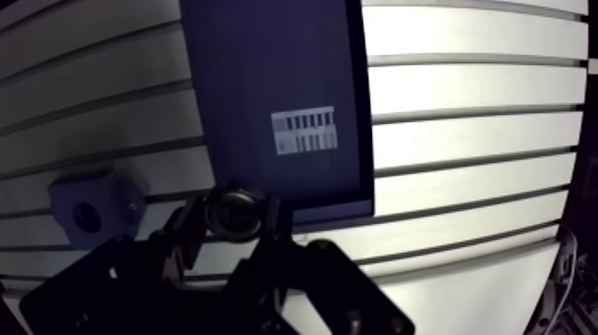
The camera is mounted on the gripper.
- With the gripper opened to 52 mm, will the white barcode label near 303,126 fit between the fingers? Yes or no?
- Yes
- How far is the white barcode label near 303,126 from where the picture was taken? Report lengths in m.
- That's 0.274 m.
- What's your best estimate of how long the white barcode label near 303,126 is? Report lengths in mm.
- 50 mm end to end.
